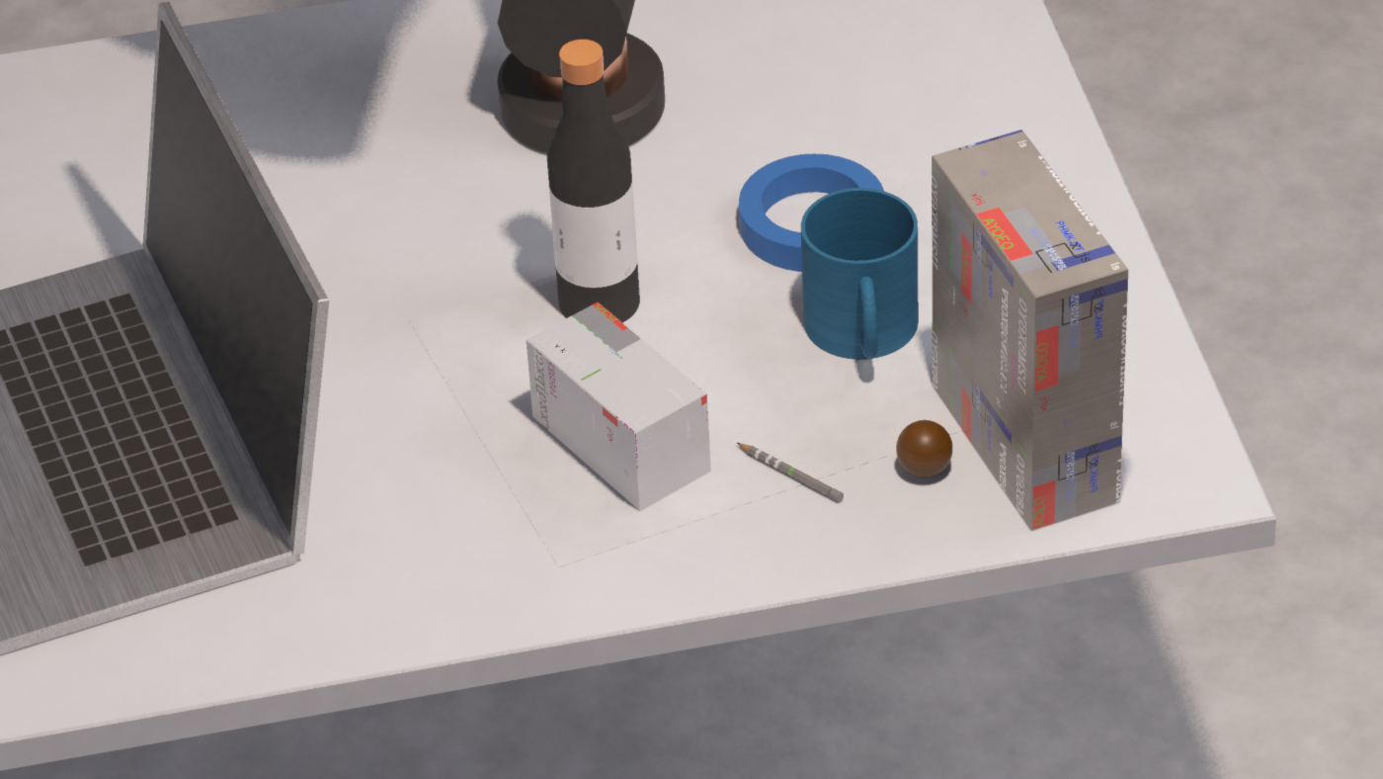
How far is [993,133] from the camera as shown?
3.234 m

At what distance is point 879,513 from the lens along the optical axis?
293.1cm

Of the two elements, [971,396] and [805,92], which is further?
[805,92]

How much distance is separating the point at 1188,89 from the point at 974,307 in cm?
145.4

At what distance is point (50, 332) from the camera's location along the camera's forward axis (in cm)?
308.9

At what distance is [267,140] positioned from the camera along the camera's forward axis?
3264 millimetres

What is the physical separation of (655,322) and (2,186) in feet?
1.751

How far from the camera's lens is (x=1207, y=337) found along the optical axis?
4.007 meters

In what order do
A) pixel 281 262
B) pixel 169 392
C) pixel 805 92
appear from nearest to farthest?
pixel 281 262, pixel 169 392, pixel 805 92

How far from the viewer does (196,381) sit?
9.986 ft

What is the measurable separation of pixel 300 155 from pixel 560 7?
9.85 inches

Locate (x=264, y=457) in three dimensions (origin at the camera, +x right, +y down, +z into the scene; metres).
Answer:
(-0.297, 0.047, 2.939)

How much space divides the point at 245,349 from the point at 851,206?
45.3cm

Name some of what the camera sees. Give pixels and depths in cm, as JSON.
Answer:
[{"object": "ball", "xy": [924, 448], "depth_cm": 292.8}, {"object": "bottle", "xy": [592, 194], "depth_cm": 299.9}]

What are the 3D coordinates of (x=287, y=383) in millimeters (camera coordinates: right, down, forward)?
(-273, -4, 2861)

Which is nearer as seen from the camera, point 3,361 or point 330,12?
point 3,361

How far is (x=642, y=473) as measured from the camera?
114.96 inches

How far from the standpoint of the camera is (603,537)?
2.924 m
